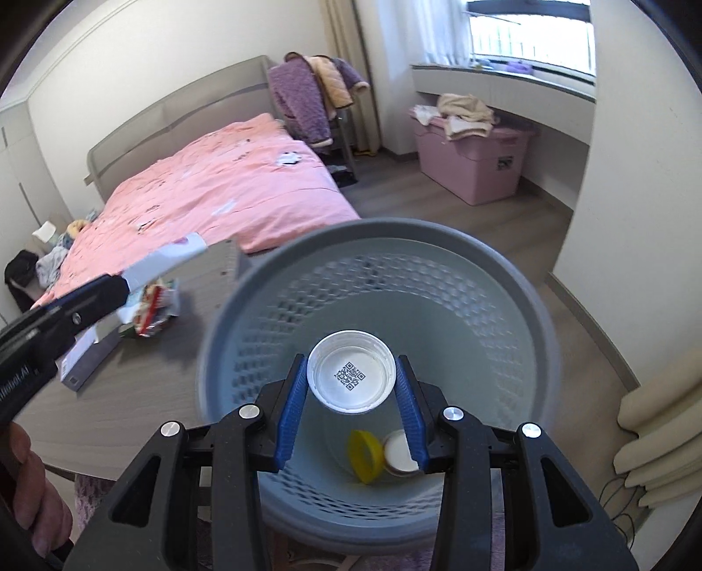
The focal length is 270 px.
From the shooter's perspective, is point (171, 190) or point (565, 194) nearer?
point (171, 190)

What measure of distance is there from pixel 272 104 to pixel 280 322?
2.173 metres

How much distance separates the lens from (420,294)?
286mm

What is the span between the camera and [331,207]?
568 mm

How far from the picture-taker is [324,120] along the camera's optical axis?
1210mm

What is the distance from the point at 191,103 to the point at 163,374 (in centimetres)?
232.6

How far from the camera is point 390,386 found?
111 millimetres

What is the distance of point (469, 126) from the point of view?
99.9 cm

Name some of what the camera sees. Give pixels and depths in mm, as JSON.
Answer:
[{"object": "white cap", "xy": [400, 453], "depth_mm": 272}, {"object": "yellow cap", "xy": [363, 453], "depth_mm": 302}, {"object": "QR code", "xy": [350, 377], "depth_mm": 121}]

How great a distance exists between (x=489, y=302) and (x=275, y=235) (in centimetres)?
42.4

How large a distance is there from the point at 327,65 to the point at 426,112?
25.07 inches

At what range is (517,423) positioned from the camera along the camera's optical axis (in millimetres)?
142

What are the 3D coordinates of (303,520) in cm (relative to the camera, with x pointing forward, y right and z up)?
(10.7, -2.6, -12.4)

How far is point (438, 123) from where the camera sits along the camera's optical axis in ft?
3.885

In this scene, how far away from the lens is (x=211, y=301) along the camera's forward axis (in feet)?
0.872

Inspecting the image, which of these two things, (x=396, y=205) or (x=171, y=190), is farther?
(x=396, y=205)

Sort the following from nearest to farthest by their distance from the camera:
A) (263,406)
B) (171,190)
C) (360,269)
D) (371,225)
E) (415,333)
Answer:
(263,406) < (371,225) < (360,269) < (415,333) < (171,190)

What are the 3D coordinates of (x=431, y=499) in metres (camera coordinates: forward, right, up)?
(0.148, 0.058, -0.149)
